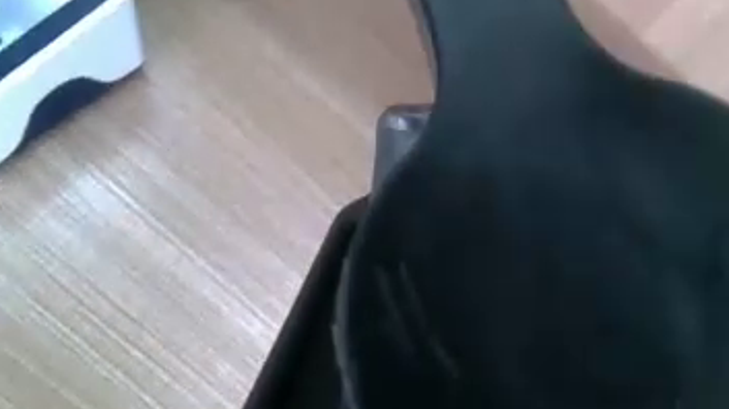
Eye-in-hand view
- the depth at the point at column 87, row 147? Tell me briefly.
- 364 mm, roughly.
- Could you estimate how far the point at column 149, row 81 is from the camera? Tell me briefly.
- Approximately 385 mm.
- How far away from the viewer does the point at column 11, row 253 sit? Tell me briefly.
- It's roughly 339 mm from the lens.
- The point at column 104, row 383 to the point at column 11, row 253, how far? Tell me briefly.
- My estimate is 77 mm.
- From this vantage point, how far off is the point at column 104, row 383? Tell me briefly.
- Roughly 326 mm.
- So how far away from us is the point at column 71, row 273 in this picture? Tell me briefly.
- Maybe 341 mm.
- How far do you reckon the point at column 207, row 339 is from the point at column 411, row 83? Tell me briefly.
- Just about 194 mm.
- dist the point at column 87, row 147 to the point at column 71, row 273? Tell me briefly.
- About 67 mm, straight-line.
